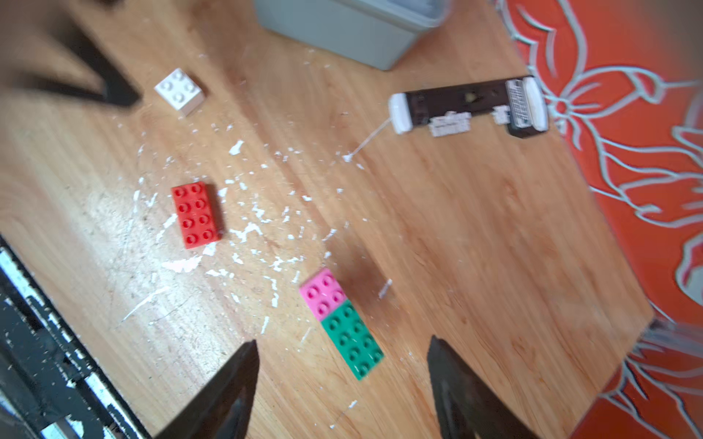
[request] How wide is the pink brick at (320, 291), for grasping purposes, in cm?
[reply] 3.1 centimeters.
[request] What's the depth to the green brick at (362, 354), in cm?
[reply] 22.2 centimeters.
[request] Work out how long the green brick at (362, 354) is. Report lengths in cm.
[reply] 6.1 centimeters.
